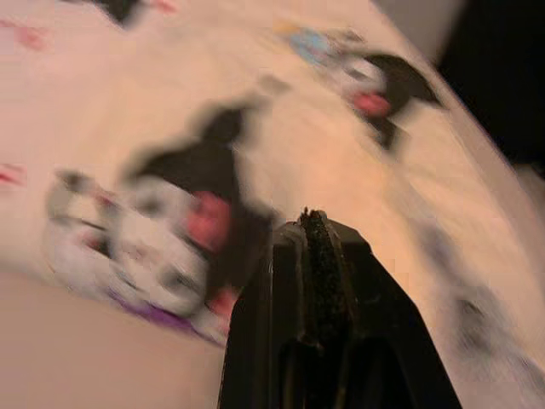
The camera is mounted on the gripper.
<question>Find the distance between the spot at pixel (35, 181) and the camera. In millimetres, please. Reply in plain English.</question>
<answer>I'd say 262 mm.</answer>
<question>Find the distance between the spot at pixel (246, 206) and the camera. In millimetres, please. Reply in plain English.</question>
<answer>I'd say 209 mm.</answer>
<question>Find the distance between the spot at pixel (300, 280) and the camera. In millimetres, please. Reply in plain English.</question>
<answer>I'd say 71 mm.</answer>
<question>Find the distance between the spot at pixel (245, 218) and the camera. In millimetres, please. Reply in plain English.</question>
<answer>I'd say 208 mm.</answer>
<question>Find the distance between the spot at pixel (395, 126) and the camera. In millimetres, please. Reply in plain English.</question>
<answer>I'd say 335 mm.</answer>
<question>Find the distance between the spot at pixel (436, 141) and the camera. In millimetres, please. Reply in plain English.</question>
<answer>I'd say 325 mm.</answer>
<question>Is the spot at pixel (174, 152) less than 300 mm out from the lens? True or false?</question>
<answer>True.</answer>
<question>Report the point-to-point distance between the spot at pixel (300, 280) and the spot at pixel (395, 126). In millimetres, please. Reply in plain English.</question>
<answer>Roughly 302 mm.</answer>
